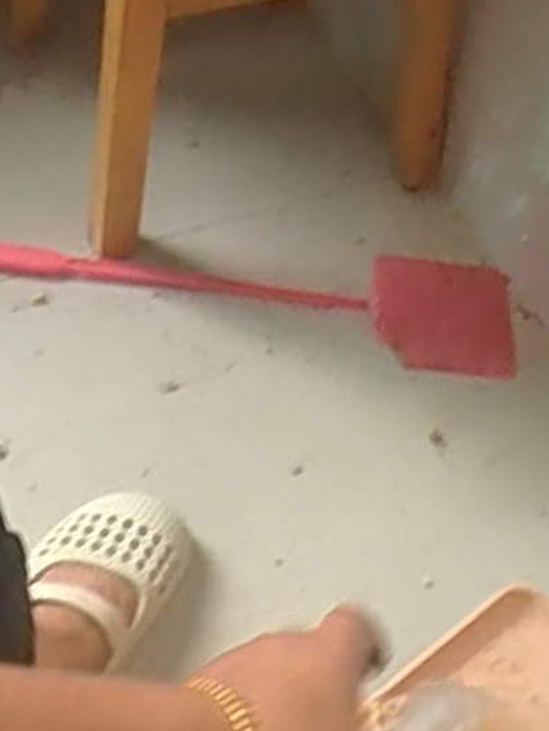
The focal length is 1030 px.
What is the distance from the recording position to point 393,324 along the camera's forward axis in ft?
2.993

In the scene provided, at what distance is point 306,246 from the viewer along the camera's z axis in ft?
3.135

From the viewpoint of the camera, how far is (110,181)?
2.859ft

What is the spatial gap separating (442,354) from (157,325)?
0.818 feet

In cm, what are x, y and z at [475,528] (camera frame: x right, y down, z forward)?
(15.4, 12.4, 81.2)

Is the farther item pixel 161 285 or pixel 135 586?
pixel 161 285

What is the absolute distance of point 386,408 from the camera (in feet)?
2.830

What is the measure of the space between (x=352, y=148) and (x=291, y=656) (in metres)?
0.721

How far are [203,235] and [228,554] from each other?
0.313 meters

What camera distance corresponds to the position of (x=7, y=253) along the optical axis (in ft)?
2.962

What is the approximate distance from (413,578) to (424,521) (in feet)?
0.152

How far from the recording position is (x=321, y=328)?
90.0 cm

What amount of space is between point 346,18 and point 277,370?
503 millimetres

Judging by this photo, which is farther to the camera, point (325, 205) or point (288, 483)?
point (325, 205)

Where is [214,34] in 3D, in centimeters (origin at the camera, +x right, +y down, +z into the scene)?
(-6.7, -37.3, 113.6)

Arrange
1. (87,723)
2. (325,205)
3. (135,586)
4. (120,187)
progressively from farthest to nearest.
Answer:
(325,205), (120,187), (135,586), (87,723)

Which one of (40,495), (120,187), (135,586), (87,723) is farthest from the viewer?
(120,187)

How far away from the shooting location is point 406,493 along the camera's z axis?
0.825 meters

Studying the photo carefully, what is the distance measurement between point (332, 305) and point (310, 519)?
20.6 cm

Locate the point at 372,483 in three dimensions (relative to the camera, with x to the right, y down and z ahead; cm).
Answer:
(7.7, 9.2, 82.6)

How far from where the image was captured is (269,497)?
0.807 m

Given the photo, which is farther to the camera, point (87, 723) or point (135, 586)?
point (135, 586)

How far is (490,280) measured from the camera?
95.9 cm
